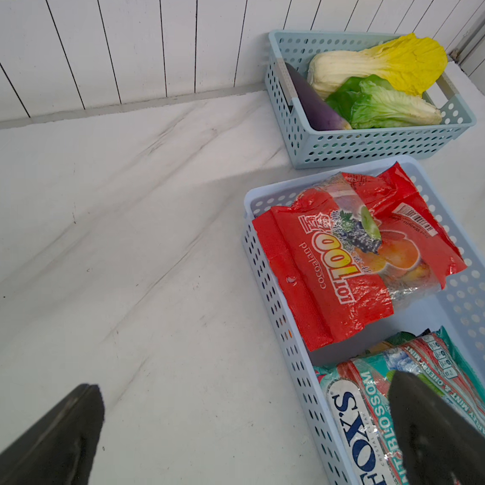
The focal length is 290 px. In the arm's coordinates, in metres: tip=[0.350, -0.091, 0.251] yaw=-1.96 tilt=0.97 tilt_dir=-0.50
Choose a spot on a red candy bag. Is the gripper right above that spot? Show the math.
Red candy bag: at (361, 251)
Spot straight below the gripper: (192, 395)
Gap right in the picture ≈ 0.137 m
Gap up in the picture ≈ 0.106 m
Picture right, in the arm's axes = (cos(yaw), sin(yaw)) = (cos(-1.96), sin(-1.96)) = (-0.379, -0.925)
Picture up, in the arm's axes = (-sin(yaw), cos(yaw)) = (0.925, -0.379)
Move = gap right × picture right + gap up × picture up = 0.137 × (-0.379, -0.925) + 0.106 × (0.925, -0.379) = (0.046, -0.167) m
Target = tip + move = (0.350, -0.091) + (0.046, -0.167) = (0.396, -0.258) m
Distance to move = √(0.046² + (-0.167)²) = 0.173 m
Lined up (within 0.02 m)? 0.173 ≥ 0.02, so no
